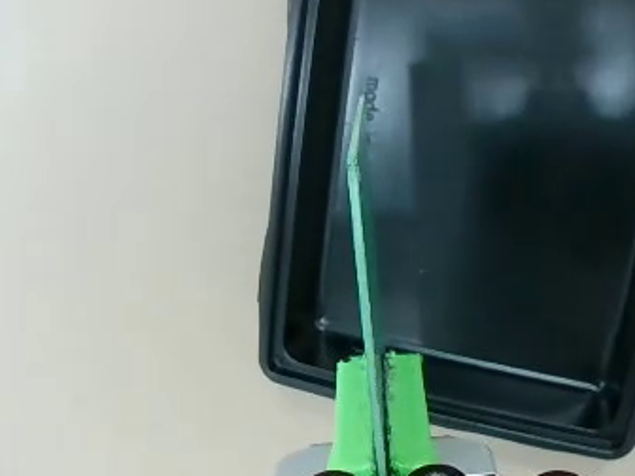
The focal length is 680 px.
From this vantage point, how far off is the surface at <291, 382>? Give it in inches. 9.7 inches
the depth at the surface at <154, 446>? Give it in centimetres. 32.2 centimetres
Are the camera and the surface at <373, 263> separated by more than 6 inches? yes
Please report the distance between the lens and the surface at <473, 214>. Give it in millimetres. 237 millimetres
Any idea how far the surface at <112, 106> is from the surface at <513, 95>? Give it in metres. 0.165 metres
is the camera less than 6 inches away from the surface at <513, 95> no
